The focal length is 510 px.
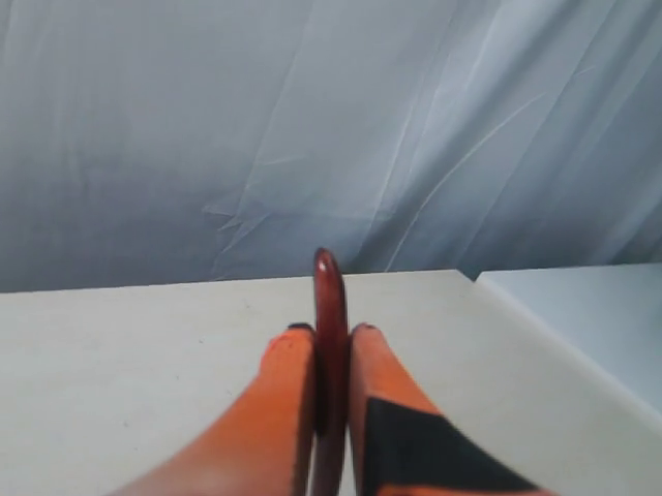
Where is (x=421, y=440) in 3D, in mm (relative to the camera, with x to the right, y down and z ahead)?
(13, 30, 70)

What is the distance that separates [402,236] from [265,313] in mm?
379

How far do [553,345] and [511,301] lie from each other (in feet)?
0.26

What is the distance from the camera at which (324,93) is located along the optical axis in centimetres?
55.6

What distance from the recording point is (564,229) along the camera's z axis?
109.6cm

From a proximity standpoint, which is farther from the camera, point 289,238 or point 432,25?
point 289,238

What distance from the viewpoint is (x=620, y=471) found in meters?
0.47

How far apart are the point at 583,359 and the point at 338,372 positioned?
648 mm

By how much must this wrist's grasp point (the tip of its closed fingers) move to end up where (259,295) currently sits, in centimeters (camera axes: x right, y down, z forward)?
(-6.9, 3.5, 36.6)

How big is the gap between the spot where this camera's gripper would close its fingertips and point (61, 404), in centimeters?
24.8

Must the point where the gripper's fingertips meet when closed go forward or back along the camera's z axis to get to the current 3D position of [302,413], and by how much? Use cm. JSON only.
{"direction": "back", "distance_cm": 4.0}

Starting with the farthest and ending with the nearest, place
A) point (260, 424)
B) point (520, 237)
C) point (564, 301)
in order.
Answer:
point (520, 237) → point (564, 301) → point (260, 424)

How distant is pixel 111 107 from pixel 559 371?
55.9cm

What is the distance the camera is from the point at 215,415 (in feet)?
1.11

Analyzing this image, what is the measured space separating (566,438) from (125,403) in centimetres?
39.8

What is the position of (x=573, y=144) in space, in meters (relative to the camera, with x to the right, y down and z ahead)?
(0.432, -0.144, 0.909)

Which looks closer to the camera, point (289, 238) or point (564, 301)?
point (289, 238)

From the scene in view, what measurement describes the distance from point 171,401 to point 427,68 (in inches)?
18.68

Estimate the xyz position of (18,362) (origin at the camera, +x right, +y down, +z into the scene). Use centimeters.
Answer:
(-18.7, 8.3, 31.0)

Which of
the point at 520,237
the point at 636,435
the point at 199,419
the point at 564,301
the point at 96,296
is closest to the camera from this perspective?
the point at 199,419

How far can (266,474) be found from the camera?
0.203ft

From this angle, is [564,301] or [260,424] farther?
[564,301]

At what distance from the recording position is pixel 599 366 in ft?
2.07

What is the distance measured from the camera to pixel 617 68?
2.781ft

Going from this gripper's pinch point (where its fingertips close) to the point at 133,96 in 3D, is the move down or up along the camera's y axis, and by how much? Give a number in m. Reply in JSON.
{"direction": "up", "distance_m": 0.143}

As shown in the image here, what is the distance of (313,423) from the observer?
7.6cm

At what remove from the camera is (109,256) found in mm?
520
